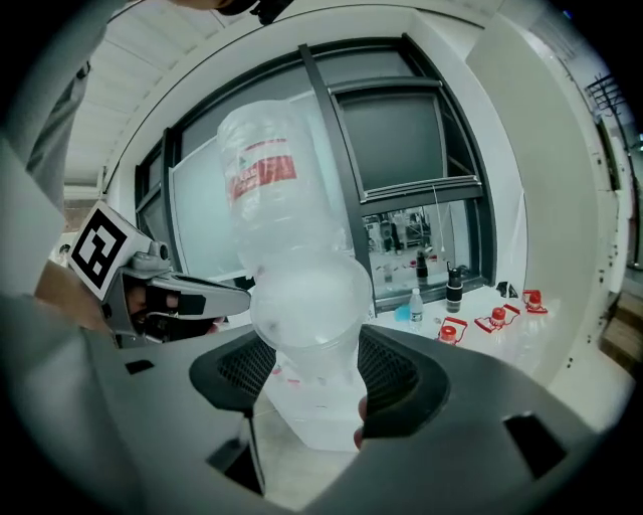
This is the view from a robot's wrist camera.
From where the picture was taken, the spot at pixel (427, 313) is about 746 millimeters away.
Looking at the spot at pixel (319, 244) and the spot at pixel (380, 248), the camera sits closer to the spot at pixel (319, 244).
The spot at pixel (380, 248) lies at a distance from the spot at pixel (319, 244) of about 960 millimeters.
